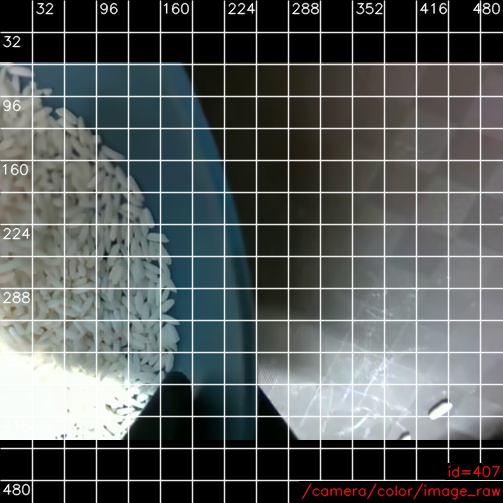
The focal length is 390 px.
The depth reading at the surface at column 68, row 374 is 10.4cm.
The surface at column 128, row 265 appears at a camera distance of 9.6cm.
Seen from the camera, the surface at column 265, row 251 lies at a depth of 10.2cm.
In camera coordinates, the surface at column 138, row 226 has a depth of 9.2cm.
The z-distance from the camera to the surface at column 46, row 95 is 8.7cm.
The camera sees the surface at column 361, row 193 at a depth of 9.9cm.
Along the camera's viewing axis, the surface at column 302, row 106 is 9.4cm out.
